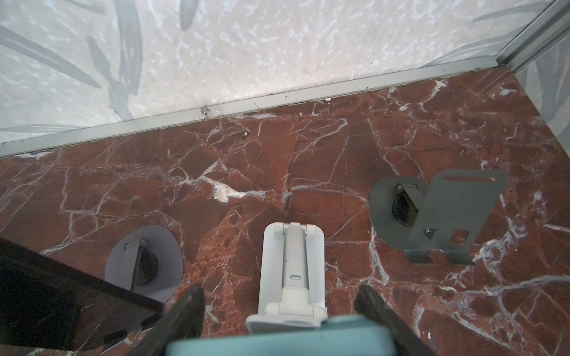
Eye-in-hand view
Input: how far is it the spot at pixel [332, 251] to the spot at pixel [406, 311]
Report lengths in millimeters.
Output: Close to 89 millimeters.
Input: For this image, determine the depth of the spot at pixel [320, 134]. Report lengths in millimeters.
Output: 268 millimeters or so.
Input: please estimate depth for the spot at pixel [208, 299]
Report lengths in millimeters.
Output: The camera is 211 millimeters from the spot at pixel [208, 299].
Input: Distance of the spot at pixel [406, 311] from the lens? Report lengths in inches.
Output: It's about 8.1 inches away.
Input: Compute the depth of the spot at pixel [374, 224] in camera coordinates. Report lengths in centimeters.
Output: The depth is 23.1 centimeters.
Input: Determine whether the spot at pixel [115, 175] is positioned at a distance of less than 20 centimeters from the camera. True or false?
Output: false
